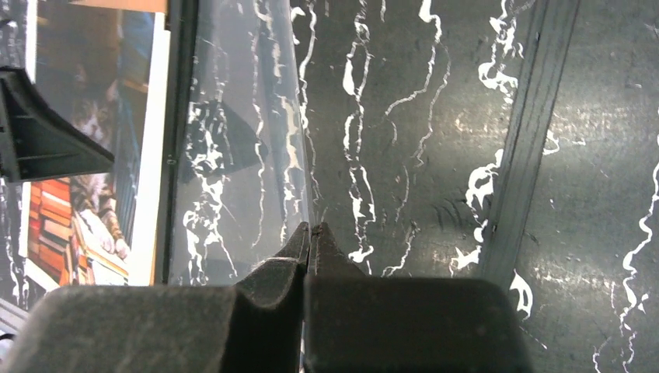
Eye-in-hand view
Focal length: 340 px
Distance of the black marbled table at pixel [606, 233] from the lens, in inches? The z-distance from the camera to the black marbled table at pixel [606, 233] is 7.7 in.
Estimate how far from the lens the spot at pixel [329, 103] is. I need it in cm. Looking through the camera, the spot at pixel [329, 103] is about 27.3 cm away.
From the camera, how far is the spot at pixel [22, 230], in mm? The spot at pixel [22, 230] has a depth from the camera of 551 mm.
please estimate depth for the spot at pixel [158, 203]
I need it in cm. From the lens, the spot at pixel [158, 203] is about 38.1 cm away.
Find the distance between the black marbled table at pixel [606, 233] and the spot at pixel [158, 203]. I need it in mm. The estimated distance from the spot at pixel [158, 203] to the black marbled table at pixel [606, 233] is 402 mm.
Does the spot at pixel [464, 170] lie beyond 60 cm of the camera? No
